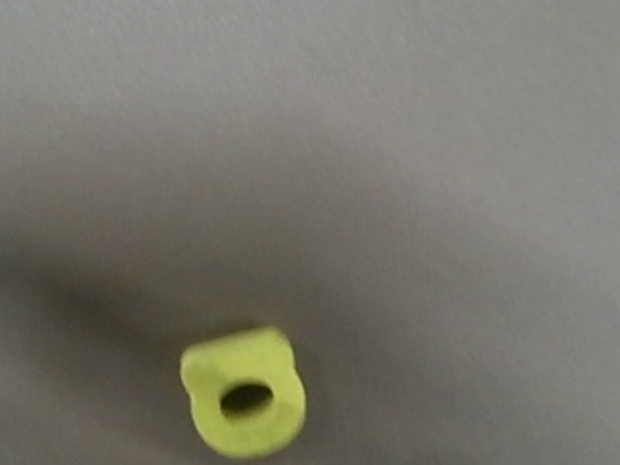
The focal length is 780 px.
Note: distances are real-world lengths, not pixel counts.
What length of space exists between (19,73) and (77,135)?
1.7 cm

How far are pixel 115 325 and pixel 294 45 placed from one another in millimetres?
70

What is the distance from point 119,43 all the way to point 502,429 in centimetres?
12.2

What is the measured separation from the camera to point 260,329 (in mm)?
171

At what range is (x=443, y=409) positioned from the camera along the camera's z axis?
18.3 centimetres

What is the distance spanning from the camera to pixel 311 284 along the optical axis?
170mm

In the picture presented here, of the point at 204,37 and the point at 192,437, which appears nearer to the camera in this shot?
the point at 204,37

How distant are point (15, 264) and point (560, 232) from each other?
0.386 ft

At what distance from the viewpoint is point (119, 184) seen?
0.519 feet

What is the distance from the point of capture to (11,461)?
0.555 ft

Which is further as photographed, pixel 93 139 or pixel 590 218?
pixel 590 218

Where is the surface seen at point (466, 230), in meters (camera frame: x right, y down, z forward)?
(0.033, 0.000, 0.173)

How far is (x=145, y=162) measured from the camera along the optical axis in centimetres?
15.8

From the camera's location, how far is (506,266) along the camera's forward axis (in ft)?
0.579

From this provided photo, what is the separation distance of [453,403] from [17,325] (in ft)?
0.326

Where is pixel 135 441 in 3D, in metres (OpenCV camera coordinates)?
(-0.039, 0.047, 0.173)

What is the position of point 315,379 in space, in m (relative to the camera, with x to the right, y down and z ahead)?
(0.001, 0.033, 0.176)

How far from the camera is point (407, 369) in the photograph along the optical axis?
179 mm

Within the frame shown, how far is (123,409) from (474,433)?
8.1cm

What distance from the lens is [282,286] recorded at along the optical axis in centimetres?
16.9

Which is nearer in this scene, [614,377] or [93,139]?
[93,139]
